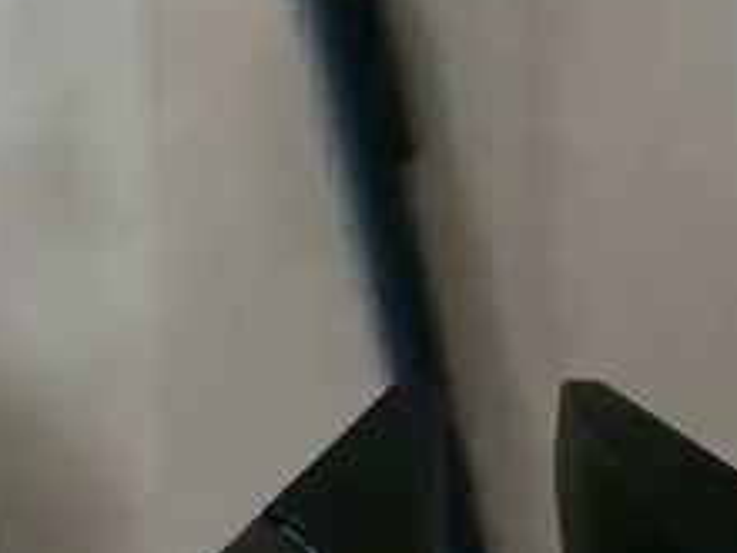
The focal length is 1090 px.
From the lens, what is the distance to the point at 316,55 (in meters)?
0.175

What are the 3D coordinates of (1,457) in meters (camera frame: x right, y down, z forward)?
(-0.066, 0.032, 0.199)

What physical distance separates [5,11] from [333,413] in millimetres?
93

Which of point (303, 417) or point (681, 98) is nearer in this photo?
point (681, 98)

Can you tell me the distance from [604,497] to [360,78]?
0.102 m

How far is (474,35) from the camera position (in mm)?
170

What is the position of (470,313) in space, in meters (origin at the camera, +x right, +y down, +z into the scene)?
(0.016, 0.006, 0.172)

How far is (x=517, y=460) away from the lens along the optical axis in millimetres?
170

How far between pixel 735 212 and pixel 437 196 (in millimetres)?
46

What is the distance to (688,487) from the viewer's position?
0.258 feet

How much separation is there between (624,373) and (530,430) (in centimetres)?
1.7

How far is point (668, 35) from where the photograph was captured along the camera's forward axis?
0.161 metres

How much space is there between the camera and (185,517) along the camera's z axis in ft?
0.618

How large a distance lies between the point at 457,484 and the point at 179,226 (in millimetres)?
64

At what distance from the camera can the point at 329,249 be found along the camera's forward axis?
0.179m

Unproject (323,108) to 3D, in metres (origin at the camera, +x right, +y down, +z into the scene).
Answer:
(-0.007, -0.027, 0.176)

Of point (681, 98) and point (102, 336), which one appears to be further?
point (102, 336)

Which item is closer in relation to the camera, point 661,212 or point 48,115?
point 661,212

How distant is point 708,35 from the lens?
0.159m

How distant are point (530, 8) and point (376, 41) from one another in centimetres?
2.5

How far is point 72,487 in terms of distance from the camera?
19.5 cm
